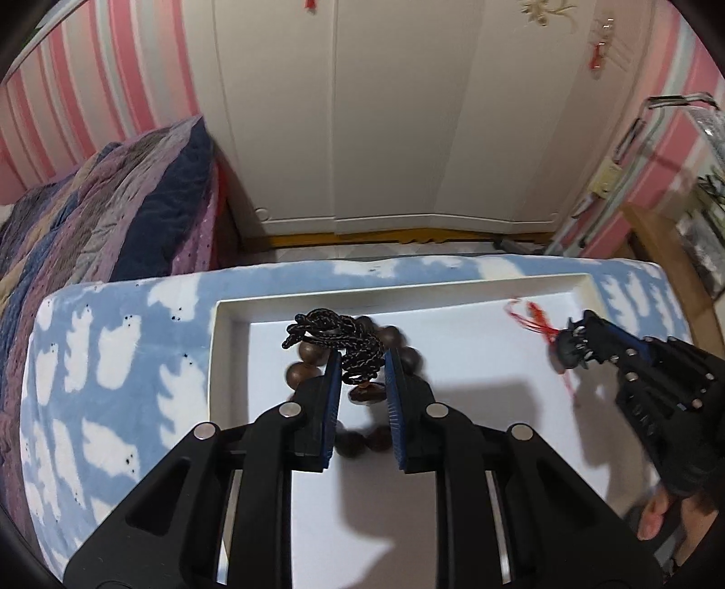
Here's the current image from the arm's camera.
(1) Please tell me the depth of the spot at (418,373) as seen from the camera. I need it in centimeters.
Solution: 19.0 centimeters.
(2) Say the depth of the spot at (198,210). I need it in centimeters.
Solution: 63.3 centimeters.
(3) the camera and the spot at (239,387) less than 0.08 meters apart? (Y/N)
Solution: N.
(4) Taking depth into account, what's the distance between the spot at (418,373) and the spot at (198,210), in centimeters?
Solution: 70.5 centimeters.
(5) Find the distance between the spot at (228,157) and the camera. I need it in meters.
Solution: 0.772 meters.
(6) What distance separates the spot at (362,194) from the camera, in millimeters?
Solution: 986 millimeters.
